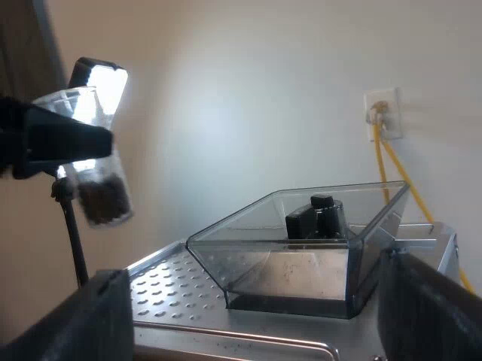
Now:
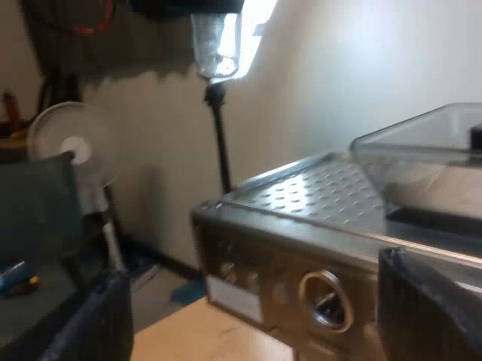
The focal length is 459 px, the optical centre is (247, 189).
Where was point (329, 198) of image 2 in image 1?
[177, 294]
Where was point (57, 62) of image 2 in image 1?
out of view
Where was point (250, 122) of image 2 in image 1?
hidden
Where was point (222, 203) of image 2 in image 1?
hidden
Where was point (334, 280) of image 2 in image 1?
out of view
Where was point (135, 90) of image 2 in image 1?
out of view
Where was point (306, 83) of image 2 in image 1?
[160, 171]
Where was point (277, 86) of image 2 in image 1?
[131, 175]
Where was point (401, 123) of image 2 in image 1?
[233, 214]
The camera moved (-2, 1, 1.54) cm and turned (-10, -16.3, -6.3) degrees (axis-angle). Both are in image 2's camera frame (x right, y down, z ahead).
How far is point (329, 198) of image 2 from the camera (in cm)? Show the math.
Match in image 1: (177, 294)
Lens distortion: small
With the camera's turn undone = (177, 294) rotated by (10, 16.3, 6.3) degrees = (302, 211)
Shift in x = 302 - 329 = -27 px
Pixels from centre = 302 - 247 = 55 px
Depth = (focal length × move right - pixels from centre × move ahead) / shift = (459 × (-2) - 55 × 1.54) / (-27) = (-918 - 84.7) / (-27) = -1002.7 / (-27) = 37.1 cm
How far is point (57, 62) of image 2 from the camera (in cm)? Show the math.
Match in image 1: out of view, so can't triangulate
Depth by eye ≈ 264.4 cm
